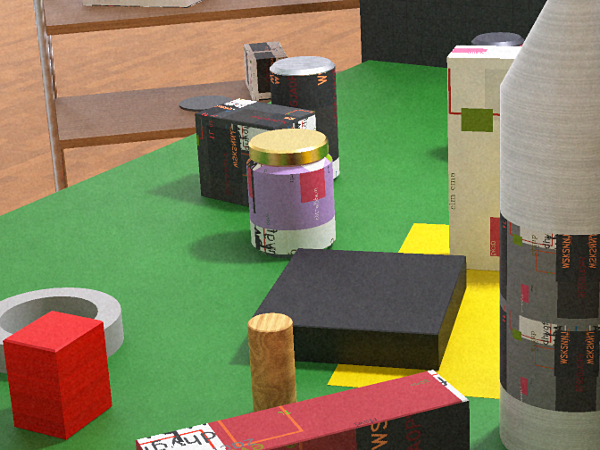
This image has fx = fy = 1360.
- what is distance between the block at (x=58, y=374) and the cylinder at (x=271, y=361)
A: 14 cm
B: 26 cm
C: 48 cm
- A
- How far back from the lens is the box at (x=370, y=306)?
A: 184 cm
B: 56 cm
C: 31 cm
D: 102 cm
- D
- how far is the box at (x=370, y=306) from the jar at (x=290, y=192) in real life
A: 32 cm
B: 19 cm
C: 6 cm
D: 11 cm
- B
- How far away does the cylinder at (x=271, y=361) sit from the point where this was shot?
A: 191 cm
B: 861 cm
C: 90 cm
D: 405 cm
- C
